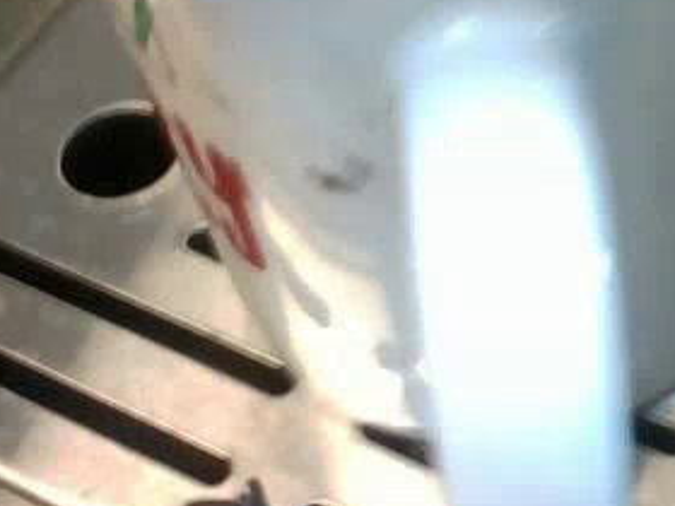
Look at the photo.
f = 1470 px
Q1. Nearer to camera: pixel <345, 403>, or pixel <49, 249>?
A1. pixel <345, 403>

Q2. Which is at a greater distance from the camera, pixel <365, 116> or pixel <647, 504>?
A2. pixel <647, 504>

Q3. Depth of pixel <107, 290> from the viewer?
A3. 0.237 meters

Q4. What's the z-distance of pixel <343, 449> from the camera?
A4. 0.210 meters

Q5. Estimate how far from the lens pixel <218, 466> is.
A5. 0.215 meters

